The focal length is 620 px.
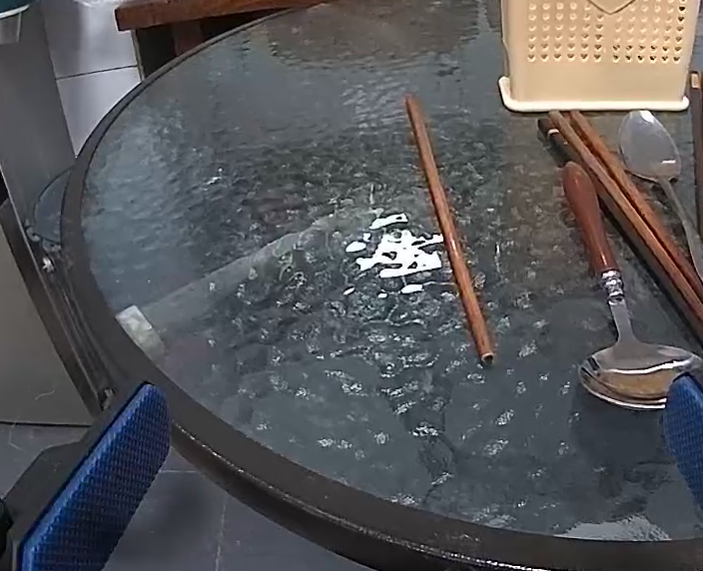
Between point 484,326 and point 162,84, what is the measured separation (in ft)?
1.329

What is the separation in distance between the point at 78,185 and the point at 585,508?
0.351 meters

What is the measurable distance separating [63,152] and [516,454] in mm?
1043

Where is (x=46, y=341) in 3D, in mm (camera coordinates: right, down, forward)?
(-518, 109, 948)

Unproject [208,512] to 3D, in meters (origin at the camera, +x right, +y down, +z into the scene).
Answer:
(-0.243, 0.381, 0.956)

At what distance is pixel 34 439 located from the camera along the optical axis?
3.527 ft

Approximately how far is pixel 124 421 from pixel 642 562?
14.0 cm

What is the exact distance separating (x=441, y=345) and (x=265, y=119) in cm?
25.5

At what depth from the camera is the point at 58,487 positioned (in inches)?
3.17

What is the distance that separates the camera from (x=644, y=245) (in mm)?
255

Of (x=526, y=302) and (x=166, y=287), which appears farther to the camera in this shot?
(x=166, y=287)

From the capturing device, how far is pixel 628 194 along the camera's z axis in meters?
0.288

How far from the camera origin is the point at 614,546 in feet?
0.505

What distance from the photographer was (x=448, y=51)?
0.507 metres

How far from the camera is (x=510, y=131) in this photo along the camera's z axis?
37.0 centimetres

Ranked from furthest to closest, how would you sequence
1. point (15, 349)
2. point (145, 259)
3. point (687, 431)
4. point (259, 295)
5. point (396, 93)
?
point (15, 349)
point (396, 93)
point (145, 259)
point (259, 295)
point (687, 431)

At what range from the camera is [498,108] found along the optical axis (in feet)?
1.311

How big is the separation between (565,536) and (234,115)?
369mm

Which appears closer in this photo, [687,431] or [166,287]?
[687,431]

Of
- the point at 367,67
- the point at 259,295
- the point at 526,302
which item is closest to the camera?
the point at 526,302

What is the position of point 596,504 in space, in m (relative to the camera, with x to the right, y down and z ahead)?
(0.073, 0.070, 0.170)

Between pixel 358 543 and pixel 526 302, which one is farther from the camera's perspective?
pixel 526 302

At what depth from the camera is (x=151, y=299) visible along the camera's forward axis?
0.276 meters
